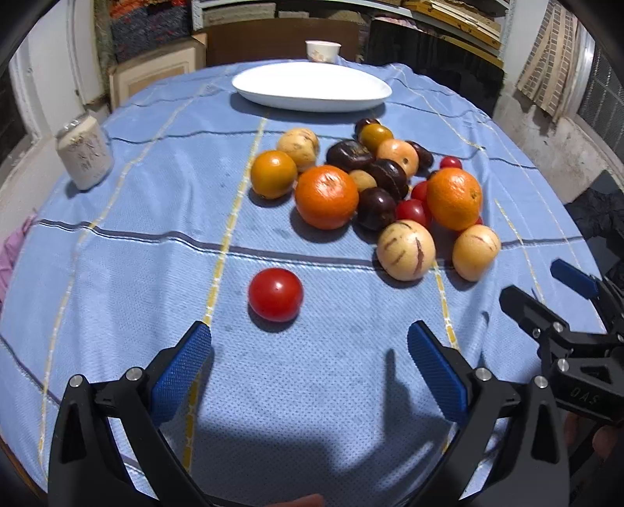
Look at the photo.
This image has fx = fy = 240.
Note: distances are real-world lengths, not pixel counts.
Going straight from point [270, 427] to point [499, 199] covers 333 millimeters.
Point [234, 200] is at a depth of 191 millimeters.
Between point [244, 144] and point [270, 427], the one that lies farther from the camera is point [244, 144].
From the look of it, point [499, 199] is 226 millimeters from the camera.
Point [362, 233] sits 179 millimeters from the camera.
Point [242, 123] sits 268 millimeters from the camera.
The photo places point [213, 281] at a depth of 150 millimeters.
